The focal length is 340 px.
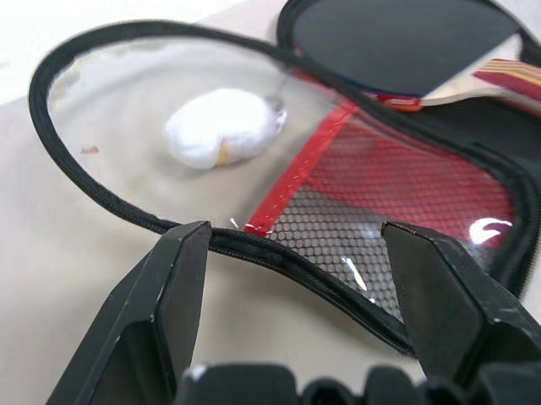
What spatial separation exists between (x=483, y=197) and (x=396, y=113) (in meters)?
0.068

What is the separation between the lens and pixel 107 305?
0.062 m

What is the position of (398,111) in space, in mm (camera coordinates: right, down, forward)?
(77, -56, 200)

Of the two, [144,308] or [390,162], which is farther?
[390,162]

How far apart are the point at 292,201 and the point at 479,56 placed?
18.7 cm

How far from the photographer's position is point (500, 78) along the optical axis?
0.207m

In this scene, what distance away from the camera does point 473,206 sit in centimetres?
16.0

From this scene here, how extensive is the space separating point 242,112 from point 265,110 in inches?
0.56

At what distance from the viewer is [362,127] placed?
0.611ft

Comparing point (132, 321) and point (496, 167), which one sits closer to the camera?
point (132, 321)

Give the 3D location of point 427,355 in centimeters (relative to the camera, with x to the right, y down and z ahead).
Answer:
(3.6, 3.5, 7.6)

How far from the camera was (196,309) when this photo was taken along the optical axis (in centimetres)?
8.4

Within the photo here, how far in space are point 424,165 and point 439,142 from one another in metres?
0.021

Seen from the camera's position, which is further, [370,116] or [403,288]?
[370,116]

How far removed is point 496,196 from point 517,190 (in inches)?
0.40

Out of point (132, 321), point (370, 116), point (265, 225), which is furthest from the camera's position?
point (370, 116)

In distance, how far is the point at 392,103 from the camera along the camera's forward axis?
20.5cm

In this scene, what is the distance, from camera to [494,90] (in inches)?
8.04

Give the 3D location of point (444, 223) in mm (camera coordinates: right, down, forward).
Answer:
(81, 9, 155)

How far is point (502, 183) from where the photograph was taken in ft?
0.542

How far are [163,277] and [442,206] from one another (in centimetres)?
14.1

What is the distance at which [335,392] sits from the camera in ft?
0.185

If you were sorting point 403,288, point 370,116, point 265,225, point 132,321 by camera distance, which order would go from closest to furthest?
point 132,321 → point 403,288 → point 265,225 → point 370,116
